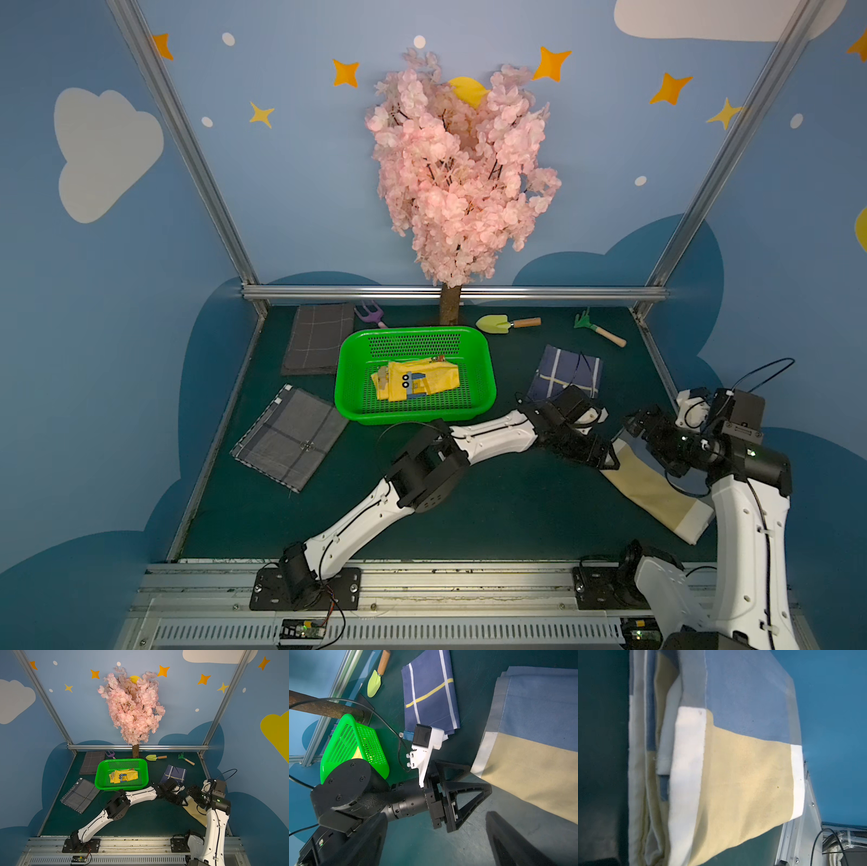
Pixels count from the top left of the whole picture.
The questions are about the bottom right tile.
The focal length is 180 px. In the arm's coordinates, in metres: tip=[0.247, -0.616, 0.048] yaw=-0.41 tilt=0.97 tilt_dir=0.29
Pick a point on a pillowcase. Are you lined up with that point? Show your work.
Pillowcase: pixel (739, 772)
Spot straight below the gripper: (692, 854)
Offset right in the picture ≈ 0.057 m
Offset up in the picture ≈ 0.042 m
Picture right, in the arm's axes = (cos(yaw), sin(yaw)) = (cos(-0.41), sin(-0.41)) = (0.917, -0.399)
Picture up, in the arm's axes = (-sin(yaw), cos(yaw)) = (0.399, 0.917)
Move = offset right * picture right + offset up * picture up = 0.057 * (0.917, -0.399) + 0.042 * (0.399, 0.917) = (0.069, 0.016) m
New position = tip + move = (0.247, -0.616) + (0.069, 0.016) = (0.316, -0.600) m
Length of the move = sqrt(0.069^2 + 0.016^2) = 0.071 m
Lined up (within 0.02 m)? 0.071 >= 0.02, so no
